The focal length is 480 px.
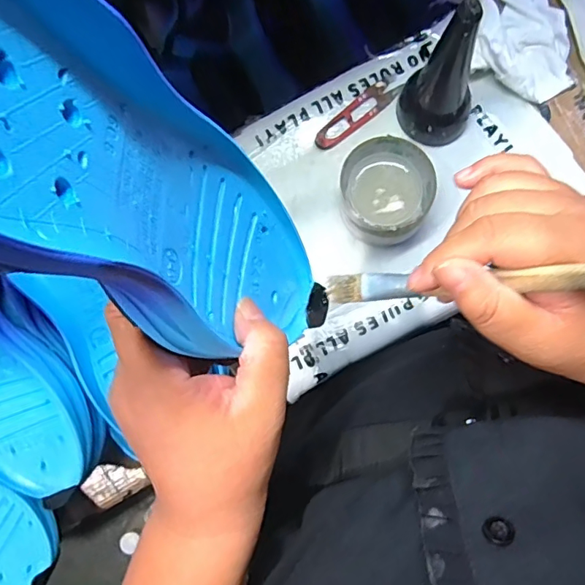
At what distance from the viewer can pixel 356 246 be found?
1.537ft

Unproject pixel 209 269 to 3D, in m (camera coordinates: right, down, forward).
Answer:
(-0.034, -0.009, 0.226)

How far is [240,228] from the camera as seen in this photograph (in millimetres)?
247

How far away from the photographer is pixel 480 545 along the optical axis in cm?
16.6

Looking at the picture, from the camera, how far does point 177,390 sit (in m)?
0.21

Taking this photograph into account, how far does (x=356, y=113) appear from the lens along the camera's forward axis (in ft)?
1.57

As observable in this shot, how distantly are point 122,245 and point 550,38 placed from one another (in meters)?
0.49

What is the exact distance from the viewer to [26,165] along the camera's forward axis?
0.455 ft

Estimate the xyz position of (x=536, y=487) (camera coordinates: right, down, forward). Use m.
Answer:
(0.099, 0.079, 0.176)

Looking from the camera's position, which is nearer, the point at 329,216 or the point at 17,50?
the point at 17,50

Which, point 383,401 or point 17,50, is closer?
point 17,50

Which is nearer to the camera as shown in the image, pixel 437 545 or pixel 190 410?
pixel 437 545

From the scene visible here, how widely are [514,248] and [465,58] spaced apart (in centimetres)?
26.0

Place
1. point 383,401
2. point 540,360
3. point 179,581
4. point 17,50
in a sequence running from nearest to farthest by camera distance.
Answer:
point 17,50
point 540,360
point 179,581
point 383,401

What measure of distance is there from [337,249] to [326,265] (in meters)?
0.02

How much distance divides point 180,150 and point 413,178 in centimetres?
26.8

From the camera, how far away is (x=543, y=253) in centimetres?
18.4

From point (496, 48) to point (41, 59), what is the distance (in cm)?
43.9

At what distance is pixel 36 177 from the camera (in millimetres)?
141

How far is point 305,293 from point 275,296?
0.02m

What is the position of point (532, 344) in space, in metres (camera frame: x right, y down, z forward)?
(0.107, 0.023, 0.198)

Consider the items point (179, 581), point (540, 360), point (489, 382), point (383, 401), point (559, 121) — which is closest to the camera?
point (540, 360)

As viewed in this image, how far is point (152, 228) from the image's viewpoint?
7.40 inches
